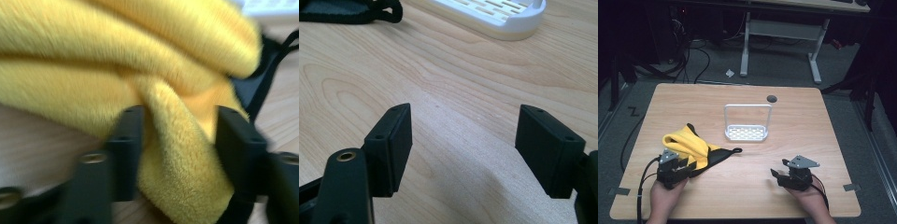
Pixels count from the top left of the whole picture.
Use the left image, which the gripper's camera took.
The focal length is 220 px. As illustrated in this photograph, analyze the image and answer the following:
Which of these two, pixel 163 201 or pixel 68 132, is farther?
pixel 68 132

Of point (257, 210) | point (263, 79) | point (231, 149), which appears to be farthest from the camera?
point (263, 79)

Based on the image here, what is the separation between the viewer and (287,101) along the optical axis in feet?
0.578

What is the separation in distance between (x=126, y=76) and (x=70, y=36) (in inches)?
1.08

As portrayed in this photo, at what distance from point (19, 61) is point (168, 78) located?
2.34 inches

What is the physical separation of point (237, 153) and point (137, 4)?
0.068m

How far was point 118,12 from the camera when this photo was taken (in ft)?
0.294

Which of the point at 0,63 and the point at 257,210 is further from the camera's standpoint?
the point at 257,210

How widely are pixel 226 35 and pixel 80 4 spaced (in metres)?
0.071

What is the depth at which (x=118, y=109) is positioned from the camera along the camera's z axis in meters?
0.094

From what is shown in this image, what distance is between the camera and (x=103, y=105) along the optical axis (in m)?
0.092

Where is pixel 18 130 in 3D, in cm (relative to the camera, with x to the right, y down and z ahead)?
(-7.1, 1.0, 12.0)

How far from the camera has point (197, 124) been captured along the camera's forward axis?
0.307 ft

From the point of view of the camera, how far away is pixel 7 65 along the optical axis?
0.083 meters

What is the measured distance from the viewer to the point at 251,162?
2.78 inches

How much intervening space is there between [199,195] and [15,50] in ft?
0.290

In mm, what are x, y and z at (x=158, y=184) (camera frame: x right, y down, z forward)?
(4, 30, 89)

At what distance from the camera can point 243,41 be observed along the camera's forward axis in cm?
10.9

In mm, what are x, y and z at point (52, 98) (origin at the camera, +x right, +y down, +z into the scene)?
(-39, -5, 89)

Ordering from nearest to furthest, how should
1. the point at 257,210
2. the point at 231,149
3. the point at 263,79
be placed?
1. the point at 231,149
2. the point at 257,210
3. the point at 263,79

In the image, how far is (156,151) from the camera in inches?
3.68
